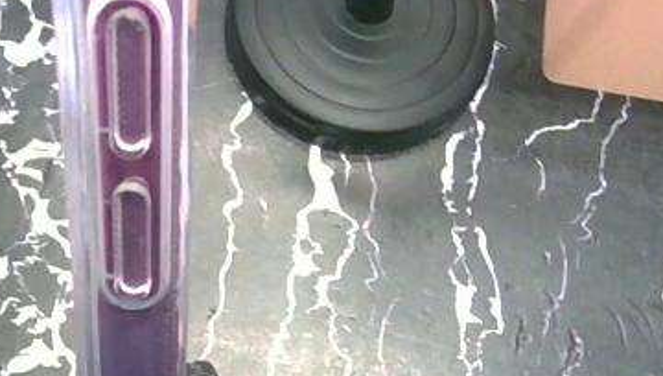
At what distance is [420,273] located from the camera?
326 mm

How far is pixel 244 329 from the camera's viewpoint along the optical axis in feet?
0.99

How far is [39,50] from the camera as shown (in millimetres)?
326

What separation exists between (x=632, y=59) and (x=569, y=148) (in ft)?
0.13

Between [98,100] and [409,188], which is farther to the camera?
[409,188]

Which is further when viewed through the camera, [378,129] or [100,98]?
[378,129]

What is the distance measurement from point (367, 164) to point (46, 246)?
0.13 meters

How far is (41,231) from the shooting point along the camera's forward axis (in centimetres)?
30.0

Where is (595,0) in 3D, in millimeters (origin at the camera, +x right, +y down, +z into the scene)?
(97, -69, 332)

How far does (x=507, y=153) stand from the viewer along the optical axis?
13.90 inches

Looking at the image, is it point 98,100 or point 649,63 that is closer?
point 98,100

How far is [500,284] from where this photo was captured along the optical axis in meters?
0.33

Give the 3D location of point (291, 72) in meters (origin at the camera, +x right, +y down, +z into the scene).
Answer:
(-0.017, -0.046, 0.332)

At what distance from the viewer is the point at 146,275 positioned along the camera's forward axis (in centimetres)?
7.6

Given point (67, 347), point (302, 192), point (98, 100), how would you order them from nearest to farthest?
1. point (98, 100)
2. point (67, 347)
3. point (302, 192)

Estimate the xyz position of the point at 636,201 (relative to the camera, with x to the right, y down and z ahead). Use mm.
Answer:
(124, 7, 357)

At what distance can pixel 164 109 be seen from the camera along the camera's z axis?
0.07 m

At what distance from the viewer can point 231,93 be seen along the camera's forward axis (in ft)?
1.11

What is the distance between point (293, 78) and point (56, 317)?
13.4 centimetres

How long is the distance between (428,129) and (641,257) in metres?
0.10

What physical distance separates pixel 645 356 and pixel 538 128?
0.335 feet

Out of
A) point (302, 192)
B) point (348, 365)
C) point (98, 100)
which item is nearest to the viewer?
point (98, 100)

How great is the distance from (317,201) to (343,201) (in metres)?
0.01
